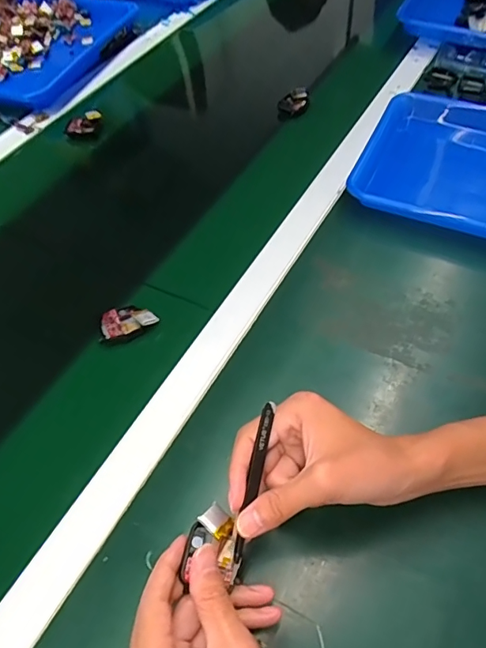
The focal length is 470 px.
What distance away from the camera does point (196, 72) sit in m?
2.357

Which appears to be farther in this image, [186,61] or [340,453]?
[186,61]

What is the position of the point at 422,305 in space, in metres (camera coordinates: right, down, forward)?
(0.187, -0.017, 0.489)

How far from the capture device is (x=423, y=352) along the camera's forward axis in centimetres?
45.2

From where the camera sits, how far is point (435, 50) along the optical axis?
80.2cm

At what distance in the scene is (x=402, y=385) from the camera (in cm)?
42.9

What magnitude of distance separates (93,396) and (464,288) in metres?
0.405

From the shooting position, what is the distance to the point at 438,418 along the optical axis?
0.412 meters

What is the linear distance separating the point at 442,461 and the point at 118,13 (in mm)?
939

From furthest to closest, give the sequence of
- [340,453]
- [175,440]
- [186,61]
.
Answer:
1. [186,61]
2. [175,440]
3. [340,453]

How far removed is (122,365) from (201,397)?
0.103 m

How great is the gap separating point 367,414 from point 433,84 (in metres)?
0.583

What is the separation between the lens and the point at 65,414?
0.466 m

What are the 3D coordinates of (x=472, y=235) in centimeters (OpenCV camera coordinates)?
(26.2, -9.7, 54.4)

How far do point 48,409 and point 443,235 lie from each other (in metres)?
0.467

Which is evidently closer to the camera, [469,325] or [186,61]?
[469,325]

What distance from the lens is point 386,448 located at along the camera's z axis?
0.998ft

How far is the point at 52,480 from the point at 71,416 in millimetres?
62

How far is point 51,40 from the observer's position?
34.58 inches

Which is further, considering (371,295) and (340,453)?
(371,295)

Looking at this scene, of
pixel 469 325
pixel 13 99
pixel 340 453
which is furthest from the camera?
pixel 13 99

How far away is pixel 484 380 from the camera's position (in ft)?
1.407

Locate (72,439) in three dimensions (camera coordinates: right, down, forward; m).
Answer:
(-0.166, 0.115, 0.462)
